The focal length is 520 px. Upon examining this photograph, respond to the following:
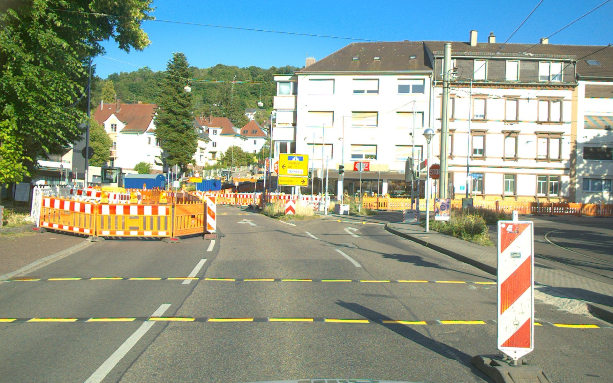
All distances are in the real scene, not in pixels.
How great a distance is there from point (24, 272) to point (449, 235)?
12.9 m

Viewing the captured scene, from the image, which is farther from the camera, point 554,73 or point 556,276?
point 554,73

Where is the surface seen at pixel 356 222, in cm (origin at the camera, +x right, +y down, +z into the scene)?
(223, 161, 2560)

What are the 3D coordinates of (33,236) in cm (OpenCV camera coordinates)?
(-799, 132, 1479)

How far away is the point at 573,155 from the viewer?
47.6 meters

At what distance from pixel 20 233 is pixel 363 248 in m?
9.84

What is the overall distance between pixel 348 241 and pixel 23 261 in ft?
29.1

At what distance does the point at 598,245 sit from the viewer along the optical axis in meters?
17.6

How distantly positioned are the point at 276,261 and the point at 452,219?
1253 cm

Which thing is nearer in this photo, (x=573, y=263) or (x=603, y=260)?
(x=573, y=263)

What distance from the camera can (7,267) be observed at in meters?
9.93

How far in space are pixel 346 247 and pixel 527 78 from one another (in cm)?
4027

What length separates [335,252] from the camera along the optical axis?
12769mm

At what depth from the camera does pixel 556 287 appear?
26.8 ft

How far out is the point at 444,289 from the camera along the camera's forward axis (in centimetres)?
818

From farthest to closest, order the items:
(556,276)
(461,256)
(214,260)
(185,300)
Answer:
(461,256)
(214,260)
(556,276)
(185,300)

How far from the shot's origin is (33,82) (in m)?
16.1

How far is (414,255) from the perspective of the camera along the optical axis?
1259 cm

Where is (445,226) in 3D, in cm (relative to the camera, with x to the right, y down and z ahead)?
(511, 139, 1972)

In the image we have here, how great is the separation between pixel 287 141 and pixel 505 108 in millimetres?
20762

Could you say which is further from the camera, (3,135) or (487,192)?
(487,192)

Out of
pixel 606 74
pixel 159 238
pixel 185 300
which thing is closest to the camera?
pixel 185 300

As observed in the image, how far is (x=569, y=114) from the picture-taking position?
1875 inches
